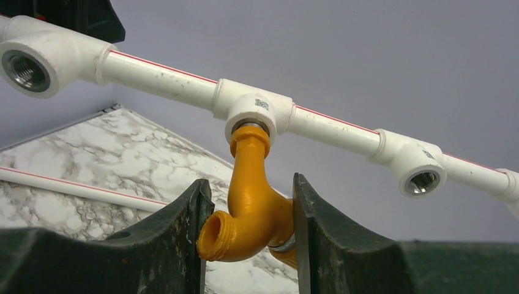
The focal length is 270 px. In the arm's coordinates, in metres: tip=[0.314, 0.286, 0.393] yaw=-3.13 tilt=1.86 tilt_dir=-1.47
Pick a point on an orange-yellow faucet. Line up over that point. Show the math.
Orange-yellow faucet: at (238, 232)
Where the gripper would land: (251, 182)
Error right in the picture ≈ -0.006 m
Error up in the picture ≈ -0.041 m
Picture right, in the arm's axes = (cos(yaw), sin(yaw)) = (cos(-3.13), sin(-3.13)) = (-1.000, -0.012)
Picture up, in the arm's axes = (-sin(yaw), cos(yaw)) = (0.012, -1.000)
Move = error right × picture right + error up × picture up = -0.006 × (-1.000, -0.012) + (-0.041) × (0.012, -1.000) = (0.006, 0.041) m
Target = tip + move = (0.314, 0.286) + (0.006, 0.041) = (0.320, 0.327) m
Length of the move = √(0.006² + 0.041²) = 0.041 m
Already lined up (within 0.02 m)? 0.041 ≥ 0.02, so no
